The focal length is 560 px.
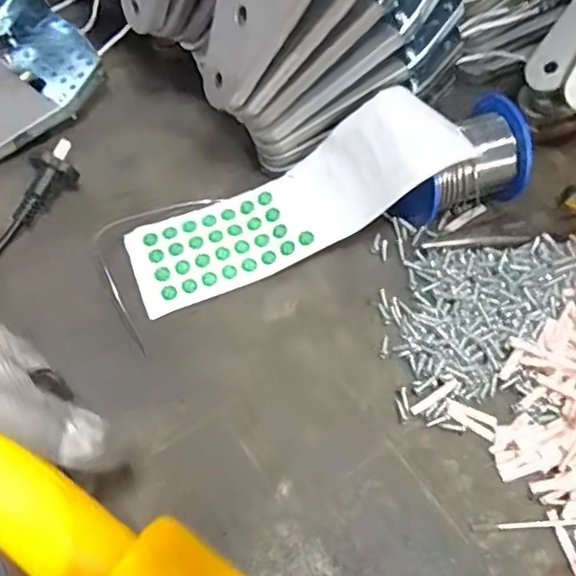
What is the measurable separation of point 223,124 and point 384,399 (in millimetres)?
227

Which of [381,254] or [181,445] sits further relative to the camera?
[381,254]

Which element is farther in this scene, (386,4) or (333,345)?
(333,345)

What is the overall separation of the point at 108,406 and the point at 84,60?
242 millimetres

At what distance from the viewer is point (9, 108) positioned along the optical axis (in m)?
0.383

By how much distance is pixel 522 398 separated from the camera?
1.034ft

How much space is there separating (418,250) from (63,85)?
0.859 feet

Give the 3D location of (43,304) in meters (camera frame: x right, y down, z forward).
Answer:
(-0.148, 0.010, 0.333)

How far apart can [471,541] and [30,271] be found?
293mm

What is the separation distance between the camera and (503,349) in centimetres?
32.6

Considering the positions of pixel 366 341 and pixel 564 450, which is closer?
pixel 564 450

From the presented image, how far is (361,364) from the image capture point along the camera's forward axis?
1.077 ft

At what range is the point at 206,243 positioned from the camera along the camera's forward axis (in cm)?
35.3

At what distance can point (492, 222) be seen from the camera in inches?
13.96

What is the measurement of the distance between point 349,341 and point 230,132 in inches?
6.98

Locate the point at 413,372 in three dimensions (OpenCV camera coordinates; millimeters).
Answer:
(70, 48, 321)

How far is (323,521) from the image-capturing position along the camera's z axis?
287mm

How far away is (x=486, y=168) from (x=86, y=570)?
296 millimetres

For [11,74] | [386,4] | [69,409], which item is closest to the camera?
[69,409]

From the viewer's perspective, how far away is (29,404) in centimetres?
21.0

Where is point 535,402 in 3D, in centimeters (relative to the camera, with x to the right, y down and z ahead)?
(13.3, 6.2, 31.1)

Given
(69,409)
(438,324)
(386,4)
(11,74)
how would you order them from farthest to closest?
1. (11,74)
2. (438,324)
3. (386,4)
4. (69,409)

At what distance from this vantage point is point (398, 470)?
30.0 centimetres
